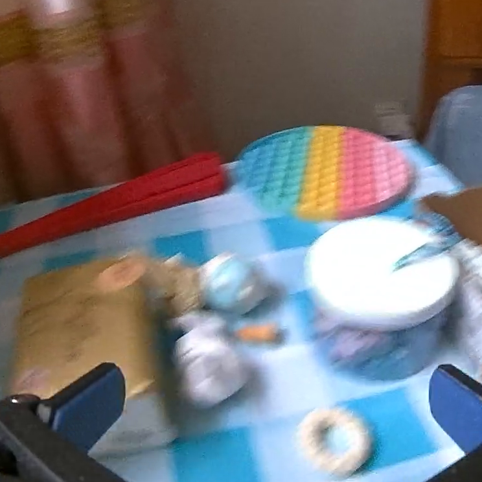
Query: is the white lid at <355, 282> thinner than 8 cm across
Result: no
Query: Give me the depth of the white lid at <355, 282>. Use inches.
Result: 11.9
